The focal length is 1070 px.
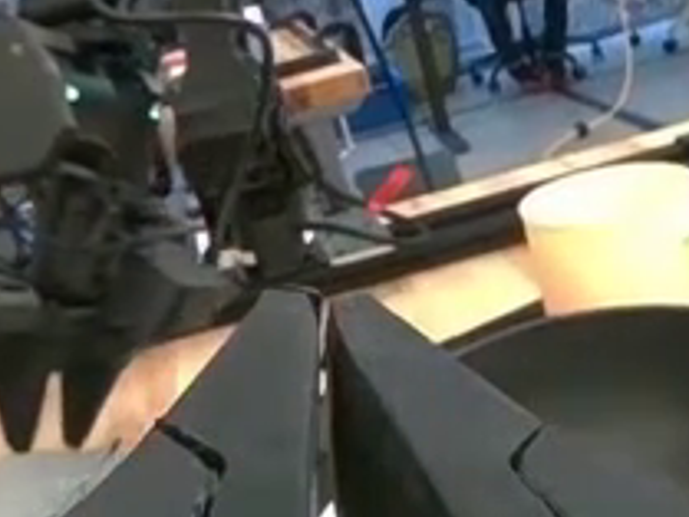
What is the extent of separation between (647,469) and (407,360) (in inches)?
13.98

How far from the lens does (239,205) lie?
30.31 inches

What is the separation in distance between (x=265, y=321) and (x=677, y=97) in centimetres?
419.3

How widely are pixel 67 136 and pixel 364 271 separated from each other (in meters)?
0.314

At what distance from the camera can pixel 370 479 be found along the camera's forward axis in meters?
0.086

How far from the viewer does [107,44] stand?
0.535 meters

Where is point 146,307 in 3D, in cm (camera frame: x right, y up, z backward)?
(-10.4, -2.5, -55.7)

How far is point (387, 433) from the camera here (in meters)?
0.079

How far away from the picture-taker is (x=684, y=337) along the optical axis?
423 mm

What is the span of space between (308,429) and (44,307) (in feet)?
1.649

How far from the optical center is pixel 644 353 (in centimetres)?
43.0

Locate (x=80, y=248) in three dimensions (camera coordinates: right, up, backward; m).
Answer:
(-0.136, 0.005, -0.540)

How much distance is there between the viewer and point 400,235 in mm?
805

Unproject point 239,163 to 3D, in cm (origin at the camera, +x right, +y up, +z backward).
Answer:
(-7.4, 6.6, -73.2)

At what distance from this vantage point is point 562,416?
17.02 inches

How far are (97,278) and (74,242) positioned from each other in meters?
0.024

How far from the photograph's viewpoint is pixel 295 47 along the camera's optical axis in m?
2.044
